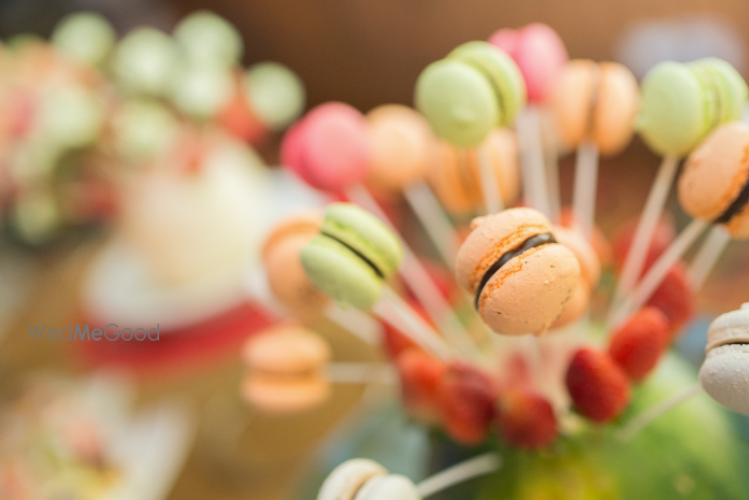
Which is nearest the camera out of the macaron seen at x=517, y=271 and pixel x=519, y=463? Return JSON. -> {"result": "macaron seen at x=517, y=271"}
From the camera, how far is the macaron on a stick seen at x=677, y=134? (in mm) A rough figure will do. Return JSON. -> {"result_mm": 312}
distance from camera to the pink macaron seen at x=328, y=147? (in mm) A rough figure will do. Return JSON. -> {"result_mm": 361}
How far is the green macaron seen at x=470, y=93 from where the picture was taken? (in mm) A rough figure will do. Return JSON. -> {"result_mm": 311}
In the actual world, the macaron seen at x=517, y=271 is how far from the green macaron seen at x=470, y=93? (in mm) A rough figure will do. Return JSON. -> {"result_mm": 86}
